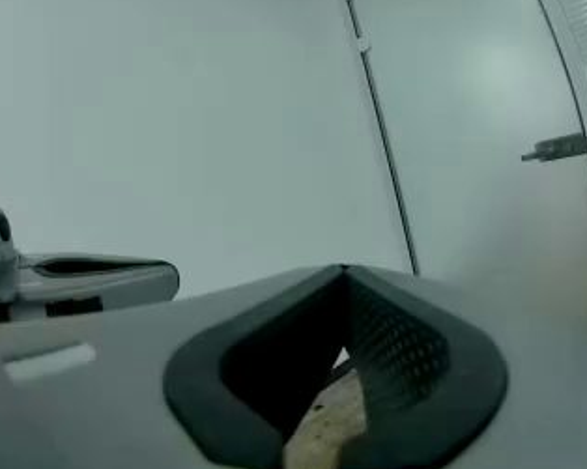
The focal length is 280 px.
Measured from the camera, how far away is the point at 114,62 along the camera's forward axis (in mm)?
1001

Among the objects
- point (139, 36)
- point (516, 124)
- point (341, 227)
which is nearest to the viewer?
point (516, 124)

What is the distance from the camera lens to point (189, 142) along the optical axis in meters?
1.172

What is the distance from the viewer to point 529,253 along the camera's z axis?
852 millimetres

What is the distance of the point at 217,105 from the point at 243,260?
2.317 ft

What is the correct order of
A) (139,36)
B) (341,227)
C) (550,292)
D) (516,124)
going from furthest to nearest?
1. (341,227)
2. (139,36)
3. (550,292)
4. (516,124)

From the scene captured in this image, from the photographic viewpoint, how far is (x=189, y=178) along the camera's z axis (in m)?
1.191

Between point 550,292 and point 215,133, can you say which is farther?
point 215,133

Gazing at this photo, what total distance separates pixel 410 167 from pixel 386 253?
49.4 cm

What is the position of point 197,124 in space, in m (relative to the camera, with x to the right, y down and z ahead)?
(-0.440, -0.457, 1.173)

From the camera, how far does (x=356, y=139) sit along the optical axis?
139.5cm

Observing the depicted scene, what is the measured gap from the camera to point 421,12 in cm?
82.4

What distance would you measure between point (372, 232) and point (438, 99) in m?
0.787

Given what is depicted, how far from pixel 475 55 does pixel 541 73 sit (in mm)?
255

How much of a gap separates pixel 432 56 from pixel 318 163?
76.1 centimetres

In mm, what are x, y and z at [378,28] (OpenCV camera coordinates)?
(387, -954, 1043)

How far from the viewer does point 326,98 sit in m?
1.392

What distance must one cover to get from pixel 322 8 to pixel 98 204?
5.027 feet

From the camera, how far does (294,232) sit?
1393mm

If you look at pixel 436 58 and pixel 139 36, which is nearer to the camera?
pixel 436 58

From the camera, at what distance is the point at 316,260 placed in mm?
1448

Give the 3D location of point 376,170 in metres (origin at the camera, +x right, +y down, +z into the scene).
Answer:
(0.414, -0.304, 1.353)
